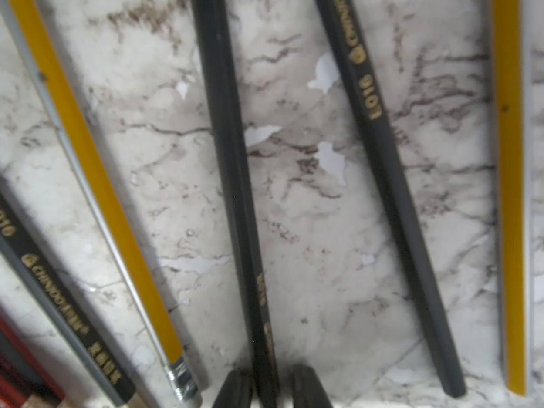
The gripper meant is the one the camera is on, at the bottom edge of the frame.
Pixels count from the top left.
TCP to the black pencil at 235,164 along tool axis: 0.3 in
